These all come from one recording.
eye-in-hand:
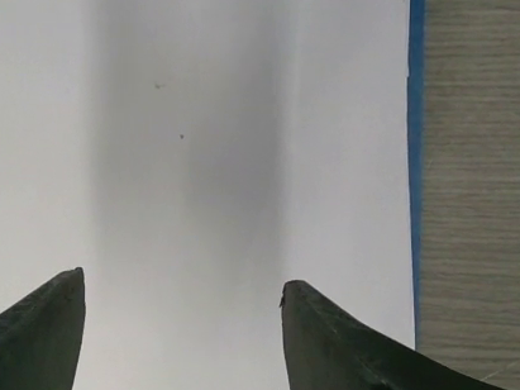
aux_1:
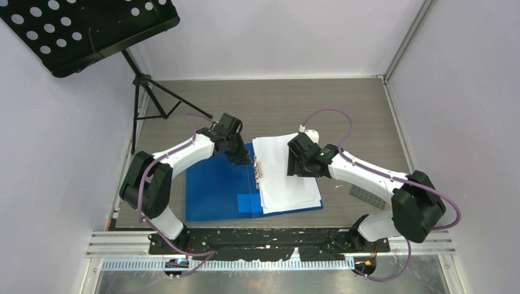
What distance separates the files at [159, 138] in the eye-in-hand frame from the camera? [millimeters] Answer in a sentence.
The distance between the lens and the files at [159, 138] in the eye-in-hand frame is 191 mm.
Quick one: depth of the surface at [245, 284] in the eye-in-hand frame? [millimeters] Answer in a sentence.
Relative to the camera, the surface at [245, 284] in the eye-in-hand frame sits at a depth of 208 mm.
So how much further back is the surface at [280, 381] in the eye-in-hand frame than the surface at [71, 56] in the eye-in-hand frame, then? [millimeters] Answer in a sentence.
Compared with the surface at [71, 56] in the eye-in-hand frame, the surface at [280, 381] in the eye-in-hand frame is farther from the lens by 39 mm.
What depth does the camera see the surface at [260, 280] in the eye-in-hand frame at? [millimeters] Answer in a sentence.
The range from the camera to the surface at [260, 280] in the eye-in-hand frame is 207 mm.
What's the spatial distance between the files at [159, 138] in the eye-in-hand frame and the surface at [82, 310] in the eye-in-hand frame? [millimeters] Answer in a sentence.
The vector from the files at [159, 138] in the eye-in-hand frame to the surface at [82, 310] in the eye-in-hand frame has a length of 72 mm.
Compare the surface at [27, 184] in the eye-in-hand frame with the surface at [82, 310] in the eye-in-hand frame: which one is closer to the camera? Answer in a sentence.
Out of the surface at [27, 184] in the eye-in-hand frame and the surface at [82, 310] in the eye-in-hand frame, closest to the camera is the surface at [82, 310] in the eye-in-hand frame.
